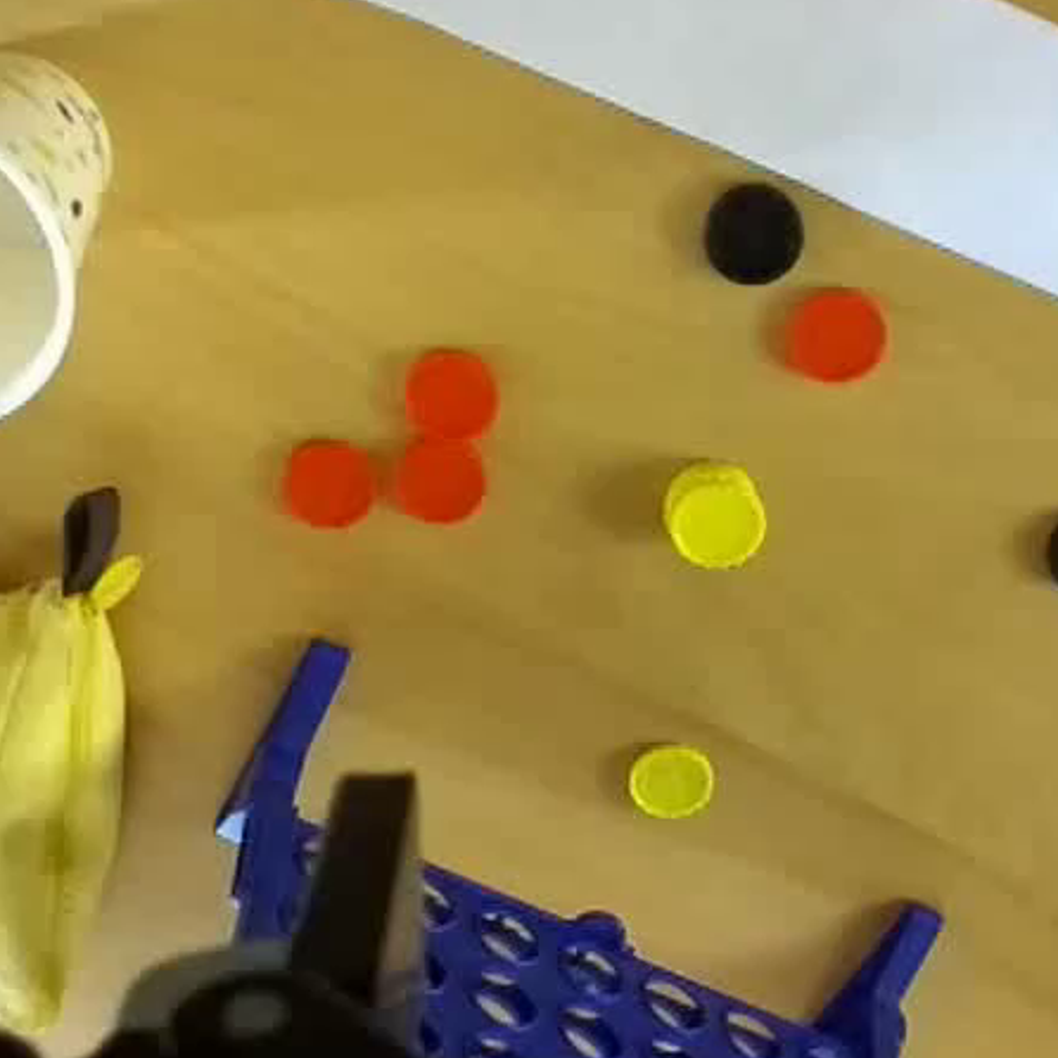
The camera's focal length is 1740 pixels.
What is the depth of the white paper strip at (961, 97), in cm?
50.9
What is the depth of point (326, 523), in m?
0.611
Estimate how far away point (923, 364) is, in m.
0.581
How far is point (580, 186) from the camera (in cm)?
55.2
